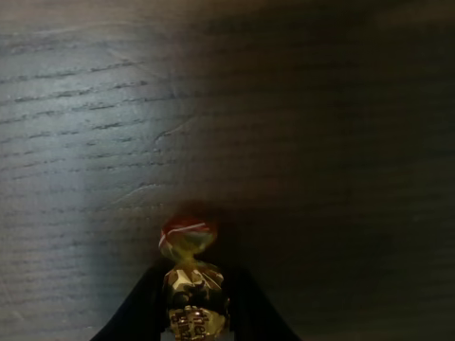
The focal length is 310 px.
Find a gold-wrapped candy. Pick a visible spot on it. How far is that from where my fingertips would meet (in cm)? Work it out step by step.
Where the fingertips would meet: pixel (204, 268), depth ≈ 9.9 cm
Gold-wrapped candy: pixel (193, 294), depth ≈ 8.3 cm
Forward = object depth − fingertip depth = 8.3 − 9.9 = -1.6 cm
Right of the fingertips ≈ -0.3 cm
Down from the fingertips ≈ 0.2 cm
Distance = √(forward² + right² + down²) = √((-1.6)² + (-0.3)² + 0.2²) = 1.6 cm
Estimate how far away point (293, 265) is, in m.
0.100
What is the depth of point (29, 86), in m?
0.082
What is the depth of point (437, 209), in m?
0.097
